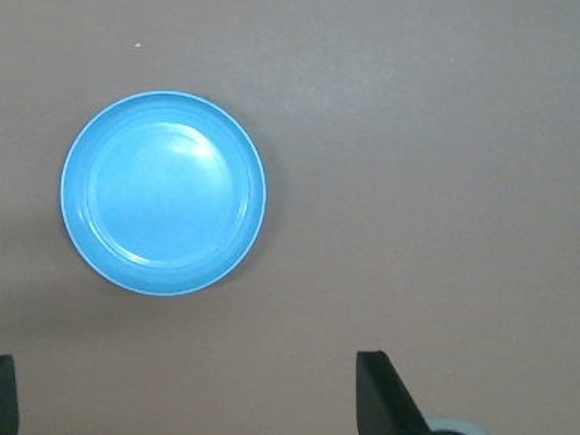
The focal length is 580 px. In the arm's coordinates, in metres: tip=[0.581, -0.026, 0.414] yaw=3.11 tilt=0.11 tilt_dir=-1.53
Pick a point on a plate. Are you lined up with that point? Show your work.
Plate: pixel (163, 174)
Where the gripper would land: (213, 210)
Gap right in the image ≈ -0.049 m
Gap up in the image ≈ 0.036 m
Image right, in the arm's axes = (cos(yaw), sin(yaw)) = (cos(3.11), sin(3.11)) = (-1.000, 0.032)
Image up, in the arm's axes = (-sin(yaw), cos(yaw)) = (-0.032, -1.000)
Move = gap right * image right + gap up * image up = -0.049 * (-1.000, 0.032) + 0.036 * (-0.032, -1.000) = (0.048, -0.038) m
Goal = tip + move = (0.581, -0.026) + (0.048, -0.038) = (0.629, -0.064) m
Length of the move = sqrt(0.048^2 + (-0.038)^2) = 0.061 m
Lined up (within 0.02 m)? 0.061 >= 0.02, so no
